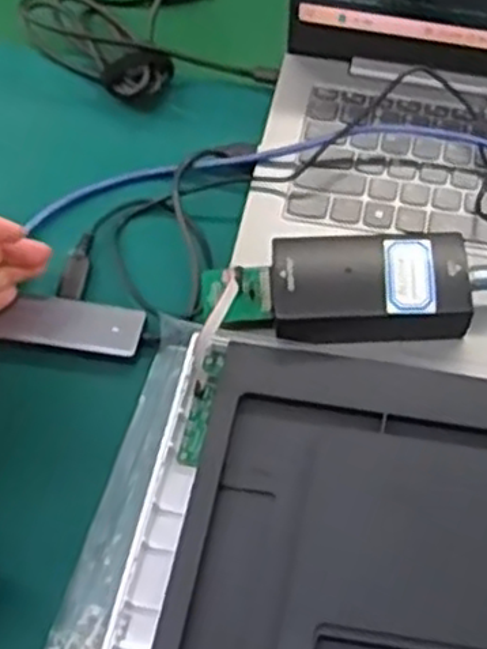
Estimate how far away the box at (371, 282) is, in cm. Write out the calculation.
Edges: (269, 292), (472, 286)
Physical size: about 10.7 cm
Apparent size = sqrt((472 - 269)^2 + (292 - 286)^2) = 203 px
Focal length: about 830 px
Depth = focal length * physical size / apparent size = 830 * 10.7 / 203 = 43.7 cm
